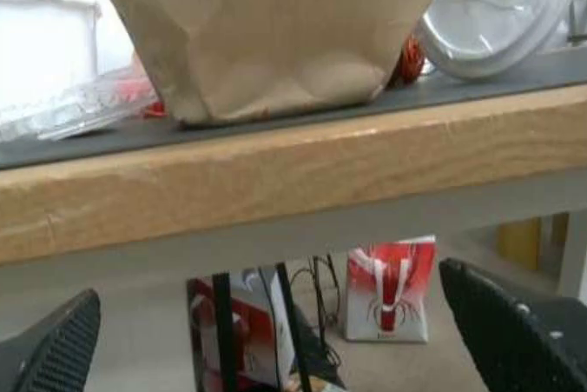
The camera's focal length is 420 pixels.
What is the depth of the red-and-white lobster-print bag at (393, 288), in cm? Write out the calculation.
True size ≈ 26.7 cm
Opposite edges: (346, 287), (426, 289)
Size in pixels = √((426 - 346)² + (289 - 287)²) = 80 px
Depth = focal length × true size / size in pixels = 420 × 26.7 / 80 = 140.2 cm
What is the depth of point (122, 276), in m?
0.16
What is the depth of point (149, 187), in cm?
14.3
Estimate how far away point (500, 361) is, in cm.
9.2
